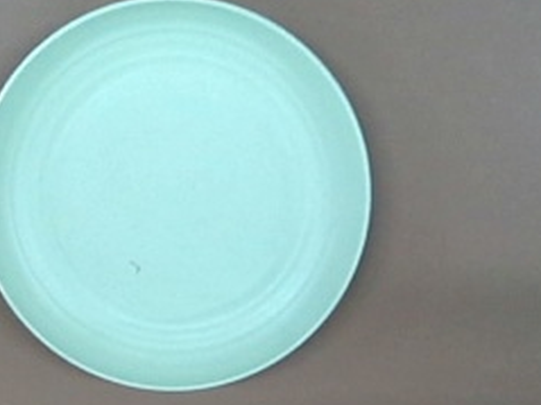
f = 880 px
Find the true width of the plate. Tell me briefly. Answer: Close to 22.4 cm.
